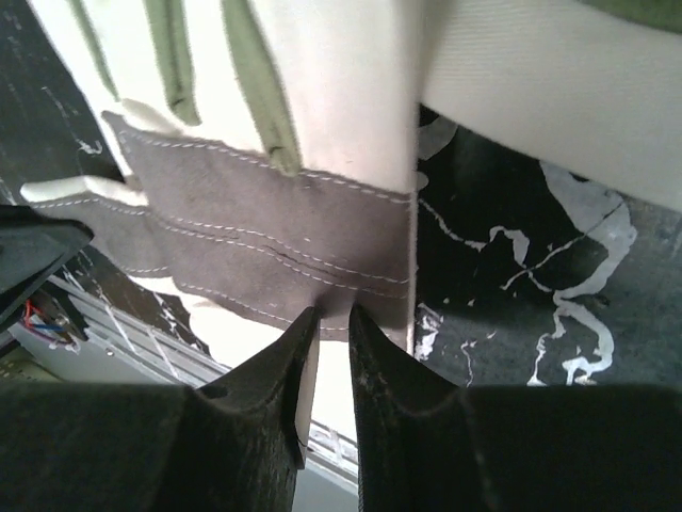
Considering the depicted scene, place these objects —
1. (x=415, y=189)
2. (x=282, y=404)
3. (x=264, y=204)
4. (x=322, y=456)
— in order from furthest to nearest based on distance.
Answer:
(x=322, y=456), (x=264, y=204), (x=415, y=189), (x=282, y=404)

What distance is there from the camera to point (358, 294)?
0.468 feet

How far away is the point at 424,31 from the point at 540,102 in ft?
0.082

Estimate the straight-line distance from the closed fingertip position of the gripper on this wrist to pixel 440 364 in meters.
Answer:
0.046

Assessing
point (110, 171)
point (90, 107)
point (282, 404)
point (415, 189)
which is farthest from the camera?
point (110, 171)

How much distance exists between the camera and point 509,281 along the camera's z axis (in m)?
0.118

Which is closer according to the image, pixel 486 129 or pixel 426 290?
pixel 486 129

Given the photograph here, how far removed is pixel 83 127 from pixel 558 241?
0.191 metres

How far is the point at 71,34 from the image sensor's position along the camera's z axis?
0.134 metres

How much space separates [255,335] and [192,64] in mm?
120

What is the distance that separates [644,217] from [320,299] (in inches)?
3.92

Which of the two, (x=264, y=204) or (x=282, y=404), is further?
(x=264, y=204)

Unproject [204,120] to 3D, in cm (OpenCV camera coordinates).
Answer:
(-4.2, -4.3, 12.7)

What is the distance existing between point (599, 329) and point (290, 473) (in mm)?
93

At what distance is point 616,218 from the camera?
0.304ft

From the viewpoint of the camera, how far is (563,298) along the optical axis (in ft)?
0.370

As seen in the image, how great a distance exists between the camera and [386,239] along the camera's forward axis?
12.3cm

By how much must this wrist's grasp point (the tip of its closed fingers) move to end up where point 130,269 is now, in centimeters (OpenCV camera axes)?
(-10.3, -1.5, 5.9)

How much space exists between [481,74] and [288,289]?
0.103m

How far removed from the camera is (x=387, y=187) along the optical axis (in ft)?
0.364

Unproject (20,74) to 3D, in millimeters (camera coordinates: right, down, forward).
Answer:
(-139, -81, 179)

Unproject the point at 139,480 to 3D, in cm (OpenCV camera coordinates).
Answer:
(-1.4, 1.5, 2.9)

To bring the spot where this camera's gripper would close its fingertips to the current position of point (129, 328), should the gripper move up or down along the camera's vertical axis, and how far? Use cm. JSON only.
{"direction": "down", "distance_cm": 3.5}

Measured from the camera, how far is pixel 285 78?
0.333ft

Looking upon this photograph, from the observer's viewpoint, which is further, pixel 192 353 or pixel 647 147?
pixel 192 353

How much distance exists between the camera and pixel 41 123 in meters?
0.197

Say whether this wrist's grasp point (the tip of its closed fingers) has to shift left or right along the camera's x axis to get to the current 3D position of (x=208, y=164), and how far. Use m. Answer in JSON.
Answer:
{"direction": "left", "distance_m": 0.042}
